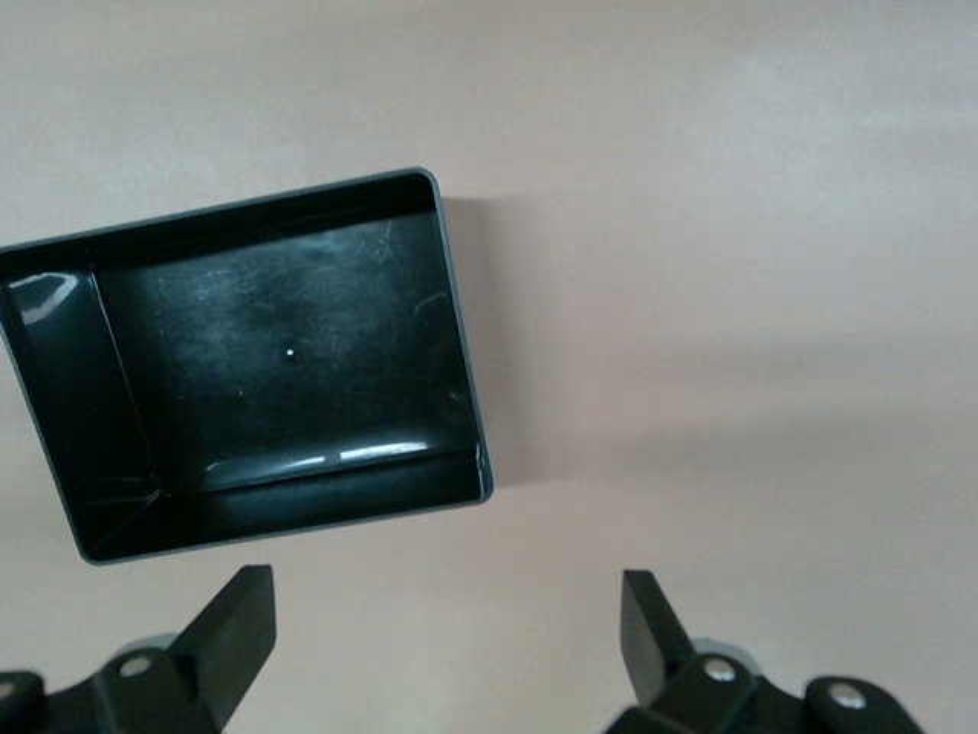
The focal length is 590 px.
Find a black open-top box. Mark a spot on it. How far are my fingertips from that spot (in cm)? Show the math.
Where the fingertips would meet: pixel (453, 584), depth: about 16.4 cm
Black open-top box: pixel (242, 370), depth: about 51.1 cm
Forward = object depth - fingertip depth = 51.1 - 16.4 = 34.7 cm
Right of the fingertips: about -20.7 cm
Down from the fingertips: about -5.8 cm
Distance = sqrt(forward^2 + right^2 + down^2) = sqrt(34.7^2 + (-20.7)^2 + (-5.8)^2) = 40.8 cm
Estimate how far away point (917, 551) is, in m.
0.542
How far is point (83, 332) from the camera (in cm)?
47.6
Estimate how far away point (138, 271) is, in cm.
49.3
